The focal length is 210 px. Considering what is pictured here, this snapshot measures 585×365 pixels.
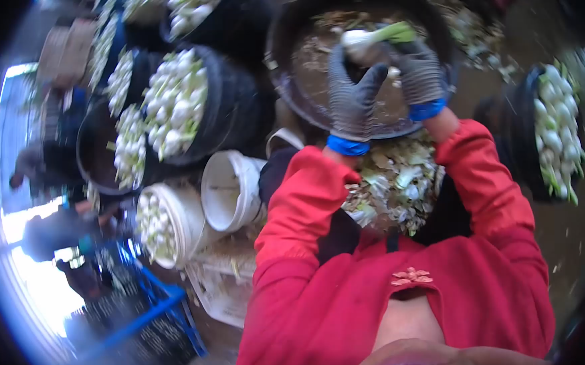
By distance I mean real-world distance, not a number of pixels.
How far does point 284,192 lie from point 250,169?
0.337m

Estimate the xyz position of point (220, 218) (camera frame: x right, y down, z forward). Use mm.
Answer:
(-274, 138, 747)

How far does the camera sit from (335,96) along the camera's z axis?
260 mm

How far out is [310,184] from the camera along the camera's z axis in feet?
0.974

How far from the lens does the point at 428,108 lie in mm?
223

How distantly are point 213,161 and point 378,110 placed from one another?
0.596m

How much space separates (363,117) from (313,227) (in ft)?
0.563

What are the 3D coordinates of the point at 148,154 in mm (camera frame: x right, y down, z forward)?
(-523, -96, 607)

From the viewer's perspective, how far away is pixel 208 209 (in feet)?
2.405

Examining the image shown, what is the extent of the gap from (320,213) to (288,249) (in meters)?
0.069

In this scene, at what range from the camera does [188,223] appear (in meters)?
0.664

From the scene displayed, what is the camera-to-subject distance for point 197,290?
0.858 meters

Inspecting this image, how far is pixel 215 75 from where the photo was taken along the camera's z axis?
439 mm

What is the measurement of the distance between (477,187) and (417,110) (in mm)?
145

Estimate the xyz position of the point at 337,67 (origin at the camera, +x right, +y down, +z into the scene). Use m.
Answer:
(0.063, -0.161, 0.252)

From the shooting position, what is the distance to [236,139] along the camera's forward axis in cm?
66.0

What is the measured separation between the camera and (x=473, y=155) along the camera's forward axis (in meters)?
0.195
